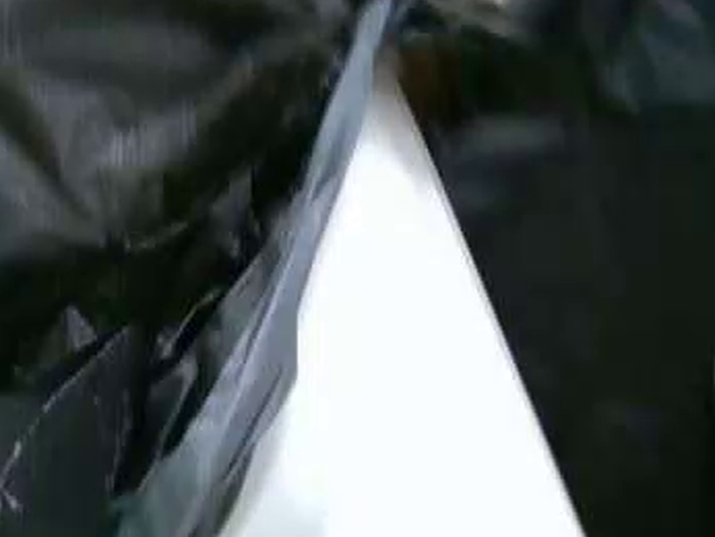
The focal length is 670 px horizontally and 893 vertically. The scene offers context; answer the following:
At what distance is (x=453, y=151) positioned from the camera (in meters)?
0.363

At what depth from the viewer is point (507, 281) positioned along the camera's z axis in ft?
1.194

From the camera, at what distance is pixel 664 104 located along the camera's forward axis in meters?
0.352

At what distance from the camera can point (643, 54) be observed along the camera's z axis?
0.357 m

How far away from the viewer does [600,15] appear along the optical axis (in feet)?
1.173

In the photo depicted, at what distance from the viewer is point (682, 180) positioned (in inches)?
13.68

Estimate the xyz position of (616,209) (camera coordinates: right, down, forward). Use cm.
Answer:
(13.7, -2.3, 35.7)

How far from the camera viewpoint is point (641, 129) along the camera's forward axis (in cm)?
35.4

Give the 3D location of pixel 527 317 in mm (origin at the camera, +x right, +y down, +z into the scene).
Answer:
(92, 20, 364)

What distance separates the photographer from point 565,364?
1.189ft

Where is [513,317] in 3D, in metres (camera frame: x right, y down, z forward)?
(0.084, 0.020, 0.364)

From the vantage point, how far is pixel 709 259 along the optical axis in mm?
342
